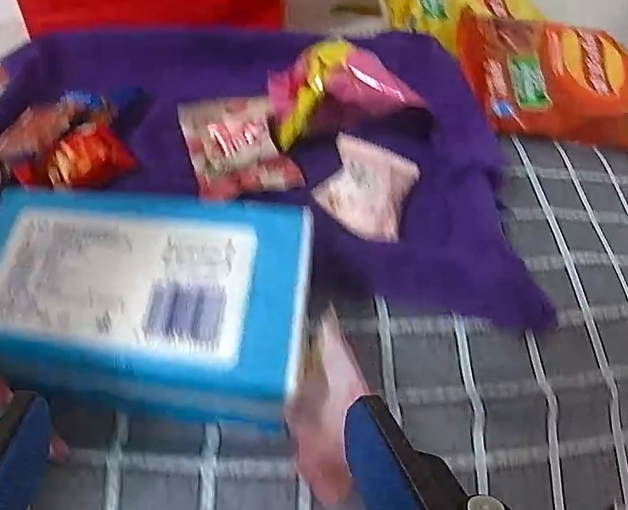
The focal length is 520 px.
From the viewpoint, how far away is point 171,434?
22.0 centimetres

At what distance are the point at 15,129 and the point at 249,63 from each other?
0.599ft

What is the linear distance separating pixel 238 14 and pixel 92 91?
0.434ft

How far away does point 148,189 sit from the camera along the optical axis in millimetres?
308

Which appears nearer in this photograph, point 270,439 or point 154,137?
point 270,439

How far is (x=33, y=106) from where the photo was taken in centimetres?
33.9

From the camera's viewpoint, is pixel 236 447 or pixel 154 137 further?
pixel 154 137

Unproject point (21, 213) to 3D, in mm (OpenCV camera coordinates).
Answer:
(-137, -21, 219)

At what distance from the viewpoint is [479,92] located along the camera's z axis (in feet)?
1.180

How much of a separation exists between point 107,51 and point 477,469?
38.7 centimetres

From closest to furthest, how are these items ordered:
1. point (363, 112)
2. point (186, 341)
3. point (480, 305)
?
point (186, 341) < point (480, 305) < point (363, 112)

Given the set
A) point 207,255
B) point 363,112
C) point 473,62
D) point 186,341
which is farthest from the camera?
point 473,62

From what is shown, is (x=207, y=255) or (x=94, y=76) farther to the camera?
(x=94, y=76)

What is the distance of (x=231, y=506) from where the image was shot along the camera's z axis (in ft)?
0.671

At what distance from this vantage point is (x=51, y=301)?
0.194 meters

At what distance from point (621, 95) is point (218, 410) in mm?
387

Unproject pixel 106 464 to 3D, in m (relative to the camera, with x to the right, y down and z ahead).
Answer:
(-0.090, 0.095, 0.207)

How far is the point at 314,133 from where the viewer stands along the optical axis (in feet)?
1.131

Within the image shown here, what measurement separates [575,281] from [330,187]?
0.164m

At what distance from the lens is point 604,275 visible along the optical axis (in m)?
0.301

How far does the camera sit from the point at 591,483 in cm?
22.0

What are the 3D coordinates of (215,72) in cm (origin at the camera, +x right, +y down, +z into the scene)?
(-7.1, -14.1, 38.0)

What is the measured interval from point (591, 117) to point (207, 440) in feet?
1.173
